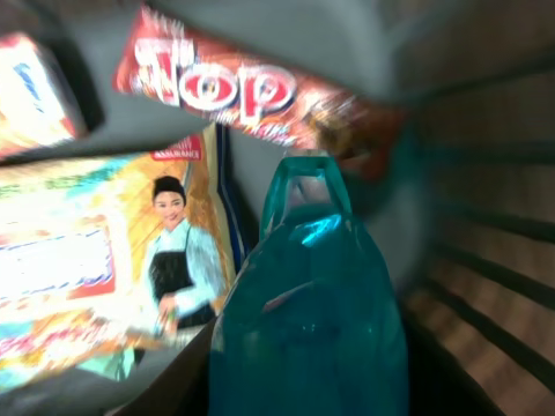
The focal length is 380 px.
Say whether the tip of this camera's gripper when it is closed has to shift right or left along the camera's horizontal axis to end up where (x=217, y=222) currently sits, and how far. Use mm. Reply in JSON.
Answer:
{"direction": "left", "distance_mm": 38}

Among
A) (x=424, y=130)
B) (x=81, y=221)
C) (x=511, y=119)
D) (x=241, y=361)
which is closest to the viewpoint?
(x=241, y=361)

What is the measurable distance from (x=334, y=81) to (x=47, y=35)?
0.541 ft

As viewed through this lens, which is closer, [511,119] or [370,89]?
[511,119]

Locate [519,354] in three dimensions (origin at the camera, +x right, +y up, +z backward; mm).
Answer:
(115, -69, -169)

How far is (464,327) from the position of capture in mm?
201

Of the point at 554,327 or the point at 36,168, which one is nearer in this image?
the point at 554,327

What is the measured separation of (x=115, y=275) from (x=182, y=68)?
0.118 m

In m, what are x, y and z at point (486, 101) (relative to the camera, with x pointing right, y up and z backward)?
(0.097, 0.050, -0.169)

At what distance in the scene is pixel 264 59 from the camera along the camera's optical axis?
22.2 centimetres

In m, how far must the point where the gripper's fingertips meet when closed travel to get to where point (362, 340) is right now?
0.032

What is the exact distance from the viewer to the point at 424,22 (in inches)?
7.50

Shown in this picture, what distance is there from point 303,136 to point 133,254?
116 mm

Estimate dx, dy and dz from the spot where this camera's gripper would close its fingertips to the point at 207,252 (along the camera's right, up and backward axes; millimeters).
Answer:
(-42, 10, -109)

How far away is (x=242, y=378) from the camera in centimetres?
6.6

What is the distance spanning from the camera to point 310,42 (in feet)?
0.751

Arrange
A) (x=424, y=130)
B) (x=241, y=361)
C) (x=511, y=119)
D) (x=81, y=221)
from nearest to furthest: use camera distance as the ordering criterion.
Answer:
(x=241, y=361) < (x=511, y=119) < (x=81, y=221) < (x=424, y=130)

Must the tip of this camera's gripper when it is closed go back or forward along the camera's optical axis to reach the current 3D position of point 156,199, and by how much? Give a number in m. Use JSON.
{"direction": "forward", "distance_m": 0.104}

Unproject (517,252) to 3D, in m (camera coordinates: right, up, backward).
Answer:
(0.118, -0.022, -0.177)

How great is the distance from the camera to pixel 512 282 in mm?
183

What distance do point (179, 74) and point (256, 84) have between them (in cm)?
4.3

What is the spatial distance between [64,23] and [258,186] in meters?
0.141

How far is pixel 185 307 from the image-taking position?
19.9 cm

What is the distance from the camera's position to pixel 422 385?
0.199 ft

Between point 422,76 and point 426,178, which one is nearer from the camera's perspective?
point 422,76

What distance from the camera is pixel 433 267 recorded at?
24.6cm

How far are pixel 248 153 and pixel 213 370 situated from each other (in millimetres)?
182
